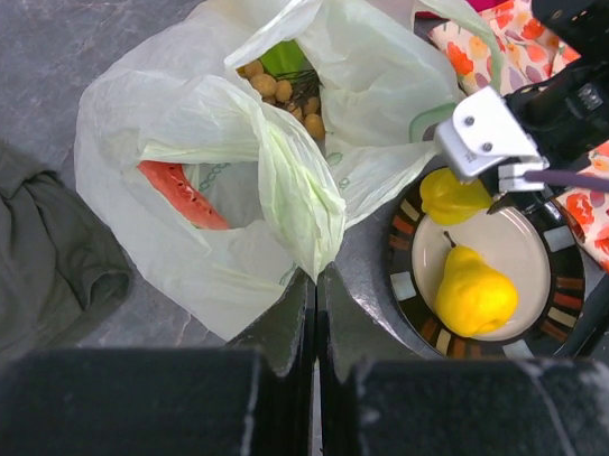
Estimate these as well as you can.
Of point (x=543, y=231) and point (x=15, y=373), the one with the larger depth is point (x=543, y=231).
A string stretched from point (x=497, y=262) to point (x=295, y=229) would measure 39.9 centimeters.
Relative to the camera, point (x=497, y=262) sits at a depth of 46.6 centimeters.
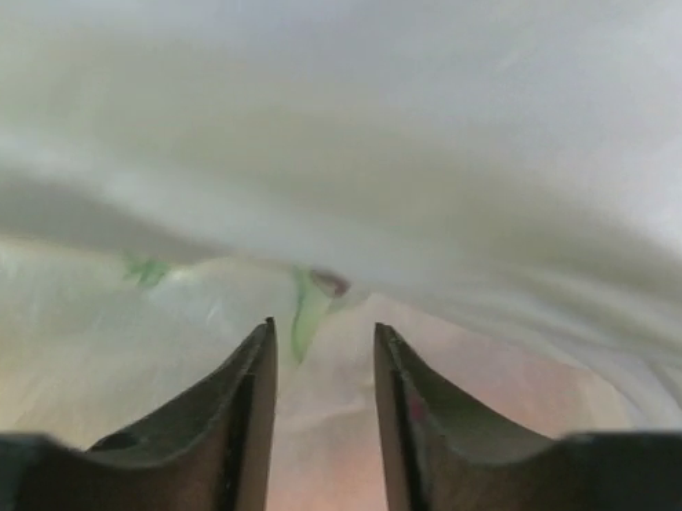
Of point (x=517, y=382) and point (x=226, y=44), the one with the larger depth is point (x=517, y=382).
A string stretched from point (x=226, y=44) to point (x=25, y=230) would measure 11.8 centimeters.
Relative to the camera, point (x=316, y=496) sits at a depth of 28.3 centimeters.
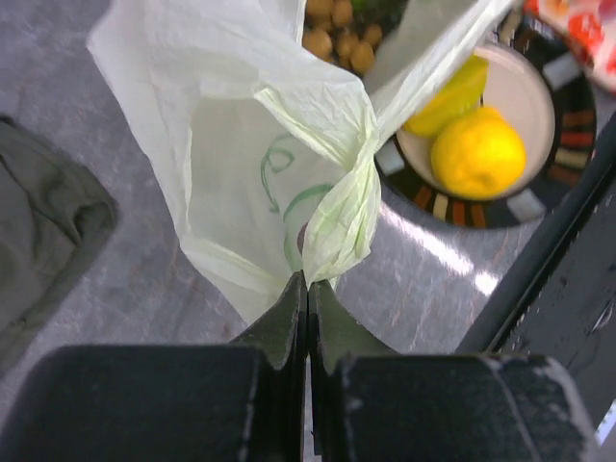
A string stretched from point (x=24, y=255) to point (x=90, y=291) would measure 6.1 centimeters.
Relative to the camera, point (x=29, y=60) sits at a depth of 36.5 centimeters.
